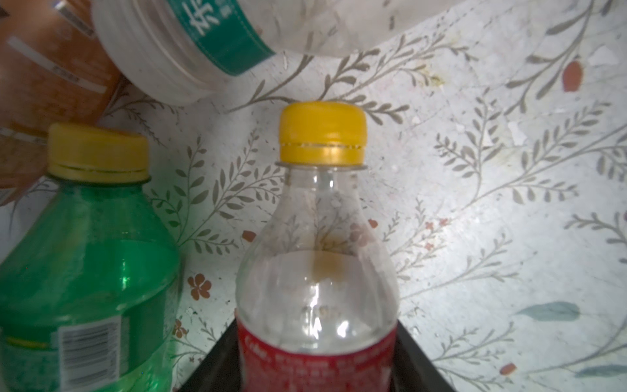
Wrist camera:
<question>how far sideways is the green bottle from the tool tip
A: right: 85 millimeters
B: left: 85 millimeters</question>
<answer>B</answer>
<question>I'd like to know the vertical offset, gripper frame, from my fingers' line to the green bottle.
A: down: 26 millimeters
B: up: 26 millimeters</question>
<answer>B</answer>
<question>i need the depth for the green bottle
A: 84 millimeters
B: 47 millimeters</question>
<answer>A</answer>
